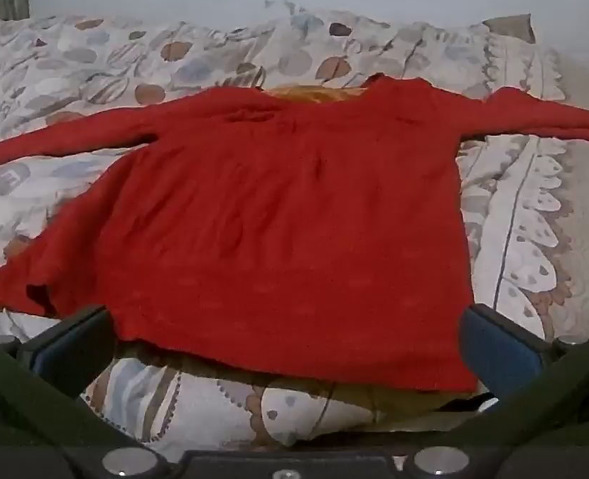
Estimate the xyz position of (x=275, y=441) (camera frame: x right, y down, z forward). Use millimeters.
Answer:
(-10, 114, 285)

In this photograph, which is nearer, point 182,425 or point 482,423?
point 482,423

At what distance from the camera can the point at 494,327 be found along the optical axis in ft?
0.365

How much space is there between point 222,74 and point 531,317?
0.734 meters

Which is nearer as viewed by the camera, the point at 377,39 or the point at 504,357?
the point at 504,357

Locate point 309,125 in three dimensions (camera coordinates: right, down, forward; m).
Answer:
(0.017, -0.125, 0.576)

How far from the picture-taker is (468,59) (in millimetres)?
812

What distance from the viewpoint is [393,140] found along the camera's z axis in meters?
0.518

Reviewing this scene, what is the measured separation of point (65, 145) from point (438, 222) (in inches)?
20.51

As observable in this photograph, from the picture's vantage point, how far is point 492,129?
0.591 meters

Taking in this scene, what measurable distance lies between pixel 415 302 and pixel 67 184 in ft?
1.357

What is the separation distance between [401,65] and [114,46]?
0.579m

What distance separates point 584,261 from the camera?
0.296 m

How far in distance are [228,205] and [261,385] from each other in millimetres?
176

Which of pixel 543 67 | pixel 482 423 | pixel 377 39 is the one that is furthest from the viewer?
pixel 377 39

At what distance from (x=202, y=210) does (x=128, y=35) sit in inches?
29.72

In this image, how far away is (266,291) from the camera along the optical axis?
0.320 m

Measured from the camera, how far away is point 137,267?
361 millimetres

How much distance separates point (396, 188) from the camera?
1.302ft

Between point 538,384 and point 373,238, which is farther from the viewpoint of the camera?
point 373,238

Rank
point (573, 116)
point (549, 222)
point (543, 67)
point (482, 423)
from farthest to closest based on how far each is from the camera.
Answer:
point (543, 67) → point (573, 116) → point (549, 222) → point (482, 423)

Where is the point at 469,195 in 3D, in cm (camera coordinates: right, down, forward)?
(13.3, -3.2, 39.0)

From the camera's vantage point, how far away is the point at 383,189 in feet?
1.318
